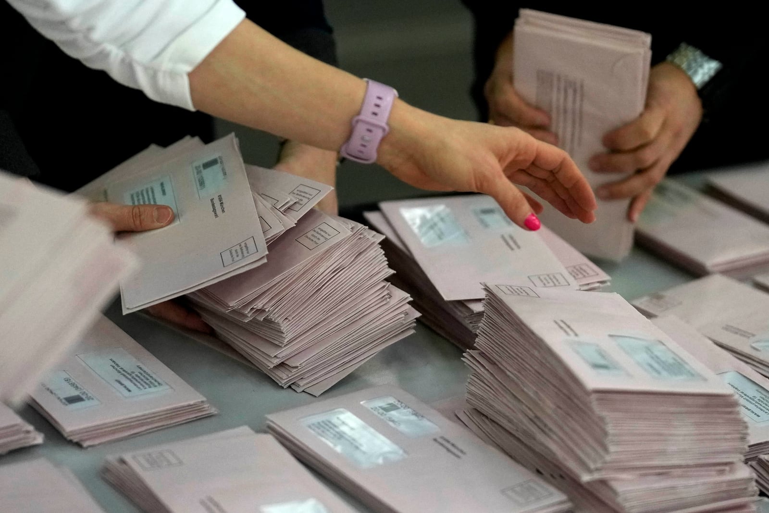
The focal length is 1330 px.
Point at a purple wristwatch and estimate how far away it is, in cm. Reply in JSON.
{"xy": [370, 123], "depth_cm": 90.8}
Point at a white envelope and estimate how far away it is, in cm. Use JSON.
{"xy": [584, 106], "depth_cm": 112.3}
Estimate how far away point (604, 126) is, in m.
1.13
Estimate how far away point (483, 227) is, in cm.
107.1
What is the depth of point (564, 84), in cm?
112.2
